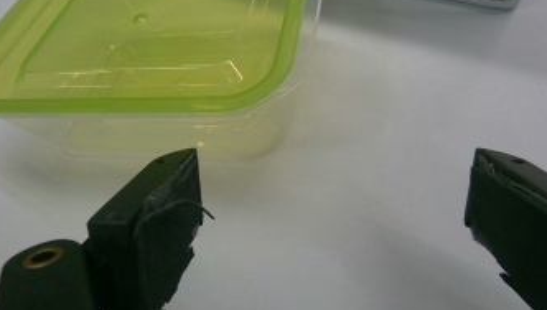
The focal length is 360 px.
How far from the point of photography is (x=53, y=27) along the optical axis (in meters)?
0.19

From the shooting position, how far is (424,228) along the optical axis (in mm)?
133

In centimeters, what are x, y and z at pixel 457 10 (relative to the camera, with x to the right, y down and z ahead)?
(10.1, -7.9, 18.7)

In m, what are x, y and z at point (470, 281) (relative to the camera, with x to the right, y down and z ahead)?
(0.069, 0.044, 0.120)

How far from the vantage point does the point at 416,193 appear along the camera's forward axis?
5.55 inches

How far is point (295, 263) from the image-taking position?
139mm

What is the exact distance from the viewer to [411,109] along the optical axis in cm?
16.2

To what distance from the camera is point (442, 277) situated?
0.12m

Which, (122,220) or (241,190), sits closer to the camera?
(122,220)

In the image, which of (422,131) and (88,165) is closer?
(422,131)

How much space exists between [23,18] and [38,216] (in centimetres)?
9.7

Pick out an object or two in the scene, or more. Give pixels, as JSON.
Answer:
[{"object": "lidded rectangular yellow-green container", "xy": [147, 50]}]

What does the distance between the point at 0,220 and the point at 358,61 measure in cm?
19.3

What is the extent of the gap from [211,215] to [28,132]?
0.430 feet

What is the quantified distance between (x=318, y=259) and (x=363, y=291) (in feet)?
0.07

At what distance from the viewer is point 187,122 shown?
7.45 inches

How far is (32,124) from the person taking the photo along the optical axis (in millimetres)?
216
